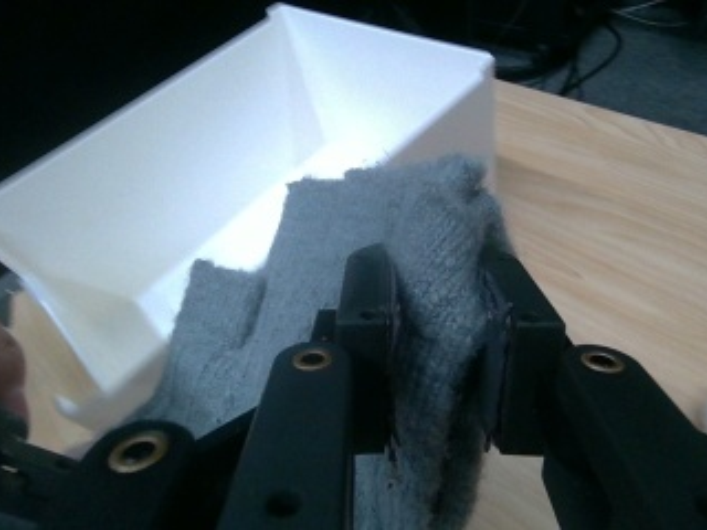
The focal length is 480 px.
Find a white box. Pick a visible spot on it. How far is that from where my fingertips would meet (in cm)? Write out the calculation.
Where the fingertips would meet: at (419, 292), depth ≈ 11.2 cm
White box: at (328, 93), depth ≈ 43.0 cm
Forward = object depth - fingertip depth = 43.0 - 11.2 = 31.8 cm
Right of the fingertips ≈ -5.7 cm
Down from the fingertips ≈ -16.0 cm
Total distance = √(forward² + right² + down²) = √(31.8² + (-5.7)² + (-16.0)²) = 36.1 cm
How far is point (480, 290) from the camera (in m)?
0.087
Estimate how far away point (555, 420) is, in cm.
6.6
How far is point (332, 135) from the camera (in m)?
0.476
